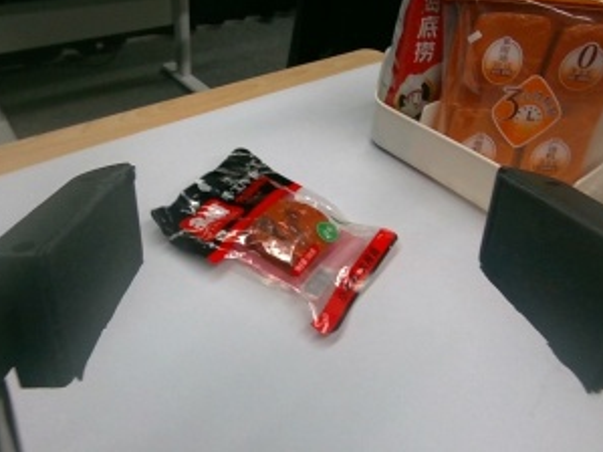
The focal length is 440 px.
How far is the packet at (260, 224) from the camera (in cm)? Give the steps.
Real span ≈ 15.6 cm
Edge pixels: (194, 184), (366, 288)
Span in the image = √((366 − 194)² + (288 − 184)²) = 201 px
Depth = focal length × real span / span in the image = 440 × 15.6 / 201 = 34.1 cm
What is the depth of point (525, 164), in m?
0.39
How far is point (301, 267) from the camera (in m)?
0.29
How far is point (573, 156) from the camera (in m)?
0.39
